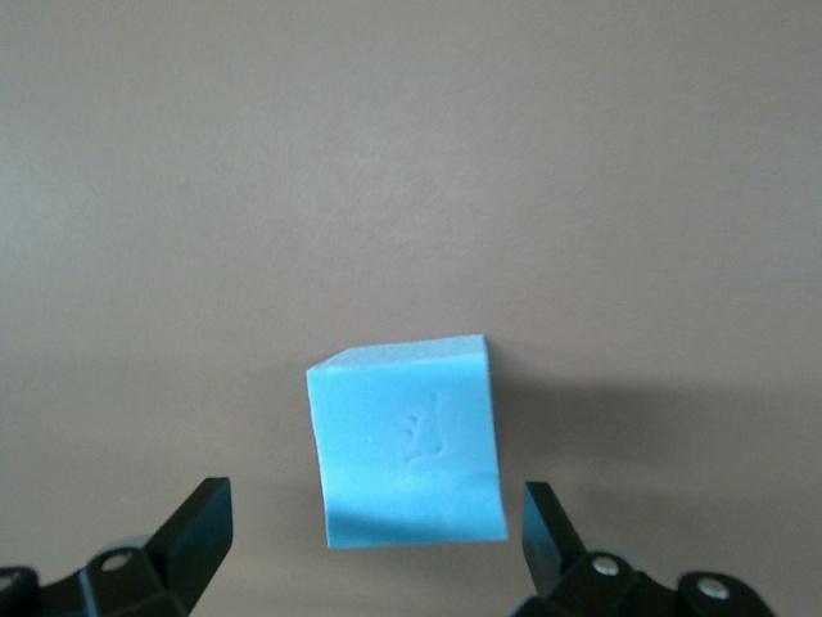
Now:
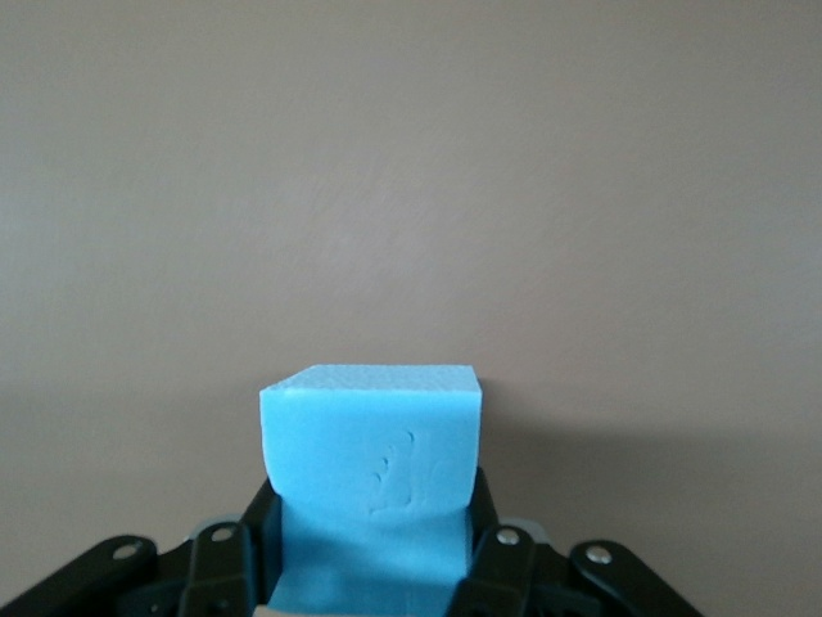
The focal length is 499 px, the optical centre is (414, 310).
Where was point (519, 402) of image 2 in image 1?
[553, 306]
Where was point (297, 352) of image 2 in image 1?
[325, 263]
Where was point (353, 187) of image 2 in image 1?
[376, 88]
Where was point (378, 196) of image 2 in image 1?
[402, 96]
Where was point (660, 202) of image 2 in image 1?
[704, 89]
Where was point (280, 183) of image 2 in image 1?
[300, 88]
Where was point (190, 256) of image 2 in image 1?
[213, 169]
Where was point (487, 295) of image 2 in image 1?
[518, 196]
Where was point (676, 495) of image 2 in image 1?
[714, 395]
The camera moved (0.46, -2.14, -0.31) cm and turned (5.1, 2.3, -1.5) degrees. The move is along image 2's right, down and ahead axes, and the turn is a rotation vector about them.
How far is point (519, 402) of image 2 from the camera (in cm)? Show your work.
Match in image 1: (553, 306)
Lens distortion: small
With the camera's turn undone = (553, 306) rotated by (-5.1, -2.3, 1.5) degrees = (532, 354)
Shift in y = 354 - 402 = -48 px
Pixels from centre = 354 - 310 = 44 px
Depth = (focal length * move down - pixels from centre * move ahead) / shift = (499 * (-2.14) - 44 * (-0.31)) / (-48) = (-1067.86 - (-13.64)) / (-48) = -1054.22 / (-48) = 22.0 cm
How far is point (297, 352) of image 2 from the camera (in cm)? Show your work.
Match in image 1: (325, 263)
Lens distortion: small
With the camera's turn undone = (325, 263) rotated by (-5.1, -2.3, 1.5) degrees = (305, 305)
Shift in y = 305 - 352 = -47 px
Pixels from centre = 305 - 310 = -5 px
Depth = (focal length * move down - pixels from centre * move ahead) / shift = (499 * (-2.14) - (-5) * (-0.31)) / (-47) = (-1067.86 - 1.55) / (-47) = -1069.41 / (-47) = 22.8 cm
